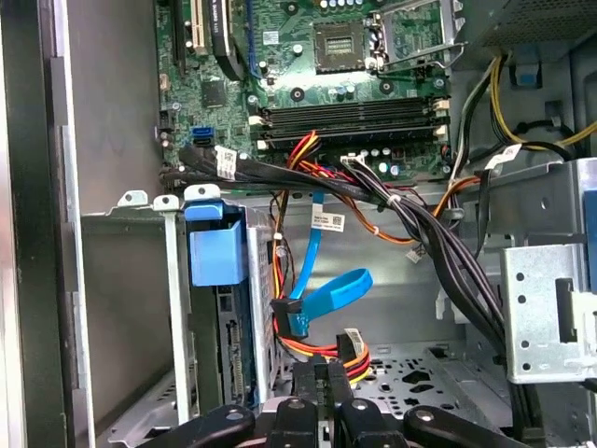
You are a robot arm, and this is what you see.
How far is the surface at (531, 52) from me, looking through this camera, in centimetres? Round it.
The surface at (531, 52) sits about 29cm away.
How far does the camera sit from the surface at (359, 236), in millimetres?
Estimated at 327mm.
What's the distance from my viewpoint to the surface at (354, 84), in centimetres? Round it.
The depth is 31cm.
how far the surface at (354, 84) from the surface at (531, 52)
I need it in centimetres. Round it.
approx 14cm
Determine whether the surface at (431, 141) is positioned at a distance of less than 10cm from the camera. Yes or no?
no
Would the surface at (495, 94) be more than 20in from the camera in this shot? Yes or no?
no
